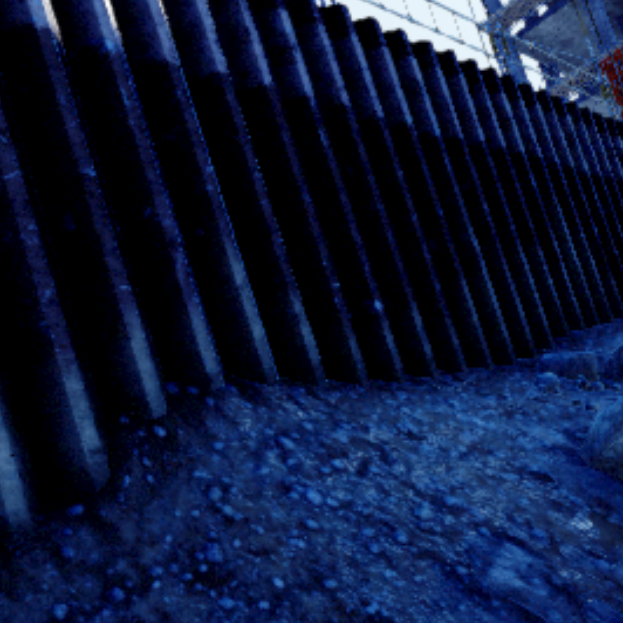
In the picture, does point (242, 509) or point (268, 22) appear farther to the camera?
point (268, 22)

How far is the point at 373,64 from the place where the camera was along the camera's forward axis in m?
8.42

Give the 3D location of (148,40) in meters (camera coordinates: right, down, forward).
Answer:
(-1.18, -1.97, 6.16)

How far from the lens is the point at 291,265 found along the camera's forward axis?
21.0 ft

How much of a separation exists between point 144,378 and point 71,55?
7.89 ft

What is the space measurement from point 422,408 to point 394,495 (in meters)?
1.51

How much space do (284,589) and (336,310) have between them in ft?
10.0

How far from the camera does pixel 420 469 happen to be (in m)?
4.73

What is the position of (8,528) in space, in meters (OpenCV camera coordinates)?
(-1.55, 1.14, 3.96)

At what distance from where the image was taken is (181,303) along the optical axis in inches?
209

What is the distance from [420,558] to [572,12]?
112ft

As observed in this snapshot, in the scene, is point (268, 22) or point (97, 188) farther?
point (268, 22)

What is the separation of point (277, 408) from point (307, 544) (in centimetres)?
137

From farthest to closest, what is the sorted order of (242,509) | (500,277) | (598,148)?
1. (598,148)
2. (500,277)
3. (242,509)

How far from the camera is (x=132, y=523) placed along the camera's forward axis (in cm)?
408

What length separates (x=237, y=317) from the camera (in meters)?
5.64

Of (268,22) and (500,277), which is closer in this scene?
(268,22)

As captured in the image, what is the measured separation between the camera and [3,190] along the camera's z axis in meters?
4.77

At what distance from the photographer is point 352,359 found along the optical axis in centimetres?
625

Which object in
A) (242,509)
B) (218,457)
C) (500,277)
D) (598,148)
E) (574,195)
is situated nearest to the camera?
(242,509)

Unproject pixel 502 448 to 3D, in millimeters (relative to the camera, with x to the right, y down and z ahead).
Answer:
(1405, 1010, 5278)

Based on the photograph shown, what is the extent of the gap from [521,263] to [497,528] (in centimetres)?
529

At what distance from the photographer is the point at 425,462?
484 centimetres
